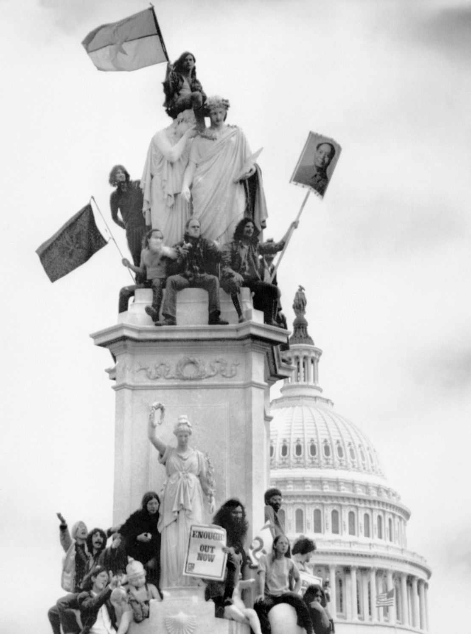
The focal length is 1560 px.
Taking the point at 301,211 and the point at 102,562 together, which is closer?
the point at 102,562

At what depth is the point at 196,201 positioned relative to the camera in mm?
26297

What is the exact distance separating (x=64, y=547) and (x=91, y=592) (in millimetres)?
1100

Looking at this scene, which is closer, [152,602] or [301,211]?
[152,602]

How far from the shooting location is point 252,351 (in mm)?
24891

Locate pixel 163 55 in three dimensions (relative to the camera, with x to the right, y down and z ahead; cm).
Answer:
(-124, -452, 2703)

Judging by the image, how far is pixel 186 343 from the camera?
82.0 ft

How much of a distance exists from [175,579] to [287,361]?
749 cm

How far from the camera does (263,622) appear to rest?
22.3m

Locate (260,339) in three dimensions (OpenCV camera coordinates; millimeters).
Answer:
(402, 352, 24891)

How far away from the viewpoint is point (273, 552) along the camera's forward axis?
22797 mm

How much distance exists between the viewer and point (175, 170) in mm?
26438

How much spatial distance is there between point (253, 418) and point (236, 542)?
2.13m

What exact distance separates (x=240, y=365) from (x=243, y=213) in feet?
9.18

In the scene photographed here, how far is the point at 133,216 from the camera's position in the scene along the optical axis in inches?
1051

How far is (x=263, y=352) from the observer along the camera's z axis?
988 inches

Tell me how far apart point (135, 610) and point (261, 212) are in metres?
7.46

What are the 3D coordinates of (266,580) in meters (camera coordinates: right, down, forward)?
(0.45, 3.81, 22.62)

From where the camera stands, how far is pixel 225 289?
25.2 m

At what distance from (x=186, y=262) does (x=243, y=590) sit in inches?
219
